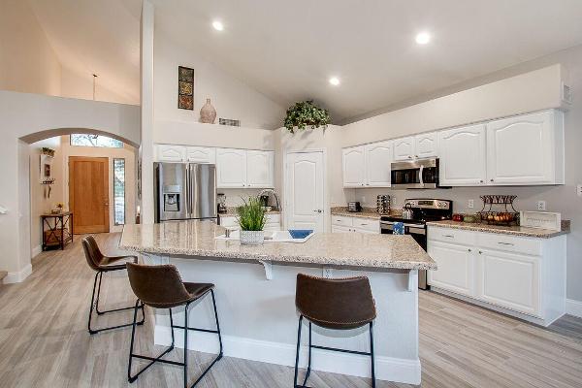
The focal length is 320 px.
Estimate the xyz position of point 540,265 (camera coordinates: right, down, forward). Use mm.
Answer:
(2283, 652, 2896)

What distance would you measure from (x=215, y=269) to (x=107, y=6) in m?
4.44

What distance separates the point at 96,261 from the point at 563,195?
467 cm

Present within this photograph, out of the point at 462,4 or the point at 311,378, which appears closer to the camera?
the point at 311,378

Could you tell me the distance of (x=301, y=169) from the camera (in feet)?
17.7

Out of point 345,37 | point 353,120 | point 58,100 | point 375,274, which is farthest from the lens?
point 353,120

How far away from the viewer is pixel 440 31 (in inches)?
131

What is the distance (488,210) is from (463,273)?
2.90 ft

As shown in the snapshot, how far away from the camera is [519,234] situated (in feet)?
9.91

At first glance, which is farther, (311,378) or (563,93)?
(563,93)

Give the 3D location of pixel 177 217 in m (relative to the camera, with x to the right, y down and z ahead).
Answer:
(-1.68, 0.35, 4.66)

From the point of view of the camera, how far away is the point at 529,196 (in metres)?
3.47

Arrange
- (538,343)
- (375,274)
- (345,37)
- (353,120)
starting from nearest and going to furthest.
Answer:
1. (375,274)
2. (538,343)
3. (345,37)
4. (353,120)

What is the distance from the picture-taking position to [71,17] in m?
5.18

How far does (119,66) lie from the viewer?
6.45m

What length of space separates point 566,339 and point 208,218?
437 cm

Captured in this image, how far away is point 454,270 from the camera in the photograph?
11.8 ft

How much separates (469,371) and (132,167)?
385 inches

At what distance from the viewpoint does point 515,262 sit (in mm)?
3066

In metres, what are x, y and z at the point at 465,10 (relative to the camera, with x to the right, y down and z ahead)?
(1.65, -1.75, 3.01)

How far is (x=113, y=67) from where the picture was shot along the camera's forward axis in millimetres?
6648

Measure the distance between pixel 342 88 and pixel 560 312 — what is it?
389cm

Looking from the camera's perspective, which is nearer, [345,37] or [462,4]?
[462,4]
